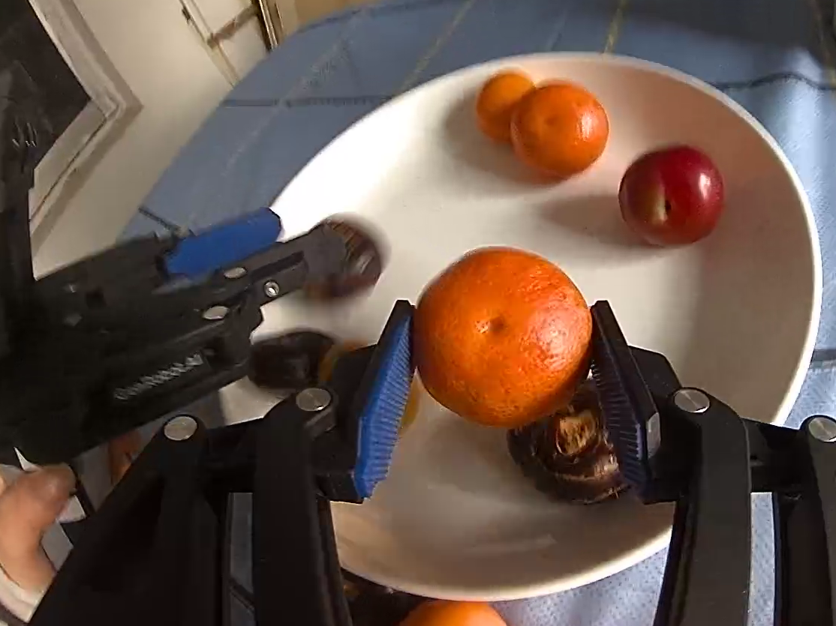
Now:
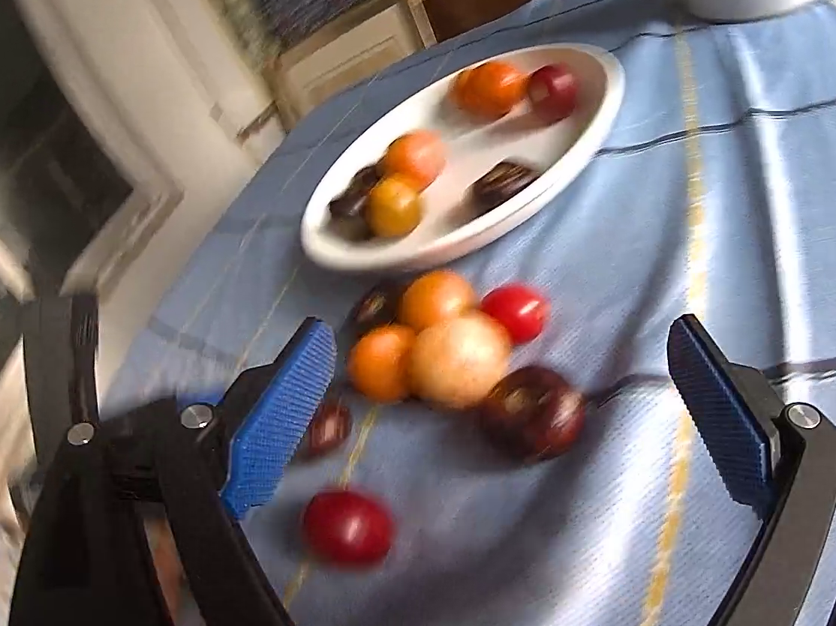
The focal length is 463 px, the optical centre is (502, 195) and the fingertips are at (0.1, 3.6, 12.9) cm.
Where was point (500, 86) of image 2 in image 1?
[577, 140]
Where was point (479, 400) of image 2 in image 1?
out of view
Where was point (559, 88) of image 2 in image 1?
[697, 204]
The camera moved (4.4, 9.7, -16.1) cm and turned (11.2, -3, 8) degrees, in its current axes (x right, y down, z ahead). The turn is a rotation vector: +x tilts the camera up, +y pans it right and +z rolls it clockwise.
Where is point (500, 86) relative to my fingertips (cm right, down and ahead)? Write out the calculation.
Same point in image 1: (577, 140)
Lens distortion: small
With the camera's turn undone = (577, 140) rotated by (-11.2, 3, -8) degrees = (599, 219)
Shift in y = 219 - 86 = 133 px
Pixels from centre = 219 - 195 = 24 px
Depth = (focal length * move down - pixels from centre * move ahead) / shift = (463 * 9.7 - 24 * (-16.1)) / 133 = (4491.1 - (-386.4)) / 133 = 4877.5 / 133 = 36.7 cm
Right of the camera ~ -0.2 cm
Down from the camera ~ -8.8 cm
From the fingertips = (right, down, depth) - fingertips = (-0.2, -8.8, 36.7) - (0.1, 3.6, 12.9) = (-0.3, -12.4, 23.8) cm
Between the fingers? no
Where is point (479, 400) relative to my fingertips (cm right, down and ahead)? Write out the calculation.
Same point in image 1: out of view, so can't triangulate
Depth ~ 17.3 cm
Right of the camera ~ -0.9 cm
Down from the camera ~ 8.3 cm
From the fingertips = (right, down, depth) - fingertips = (-0.9, 8.3, 17.3) - (0.1, 3.6, 12.9) = (-1.0, 4.7, 4.4) cm
Between the fingers? no
